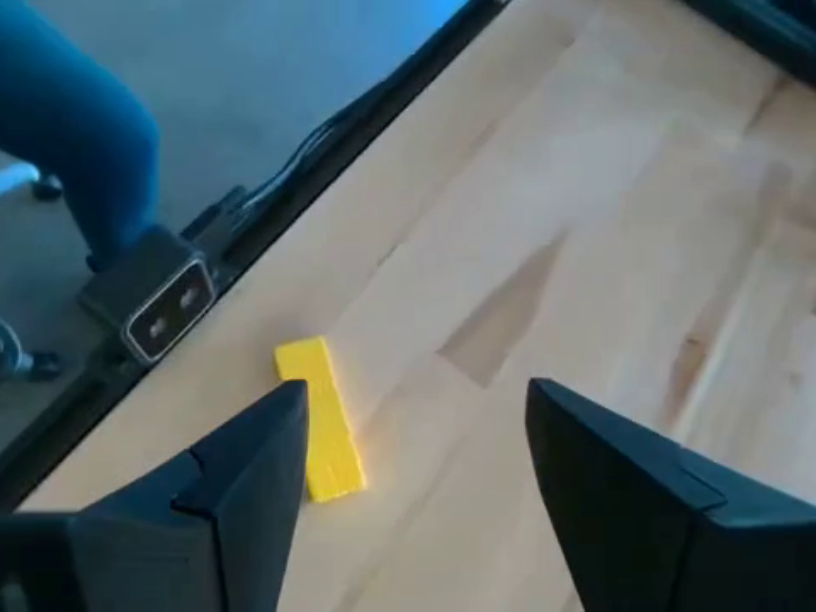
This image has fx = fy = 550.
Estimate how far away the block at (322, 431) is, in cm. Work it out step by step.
Real size ≈ 7.2 cm
Edges: (300, 341), (339, 499)
Apparent size = √((339 - 300)² + (499 - 341)²) = 163 px
Distance = focal length · real size / apparent size = 550 · 7.2 / 163 = 24.3 cm
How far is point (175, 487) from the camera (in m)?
0.065
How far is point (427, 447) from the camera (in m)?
0.258
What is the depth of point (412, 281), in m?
0.291
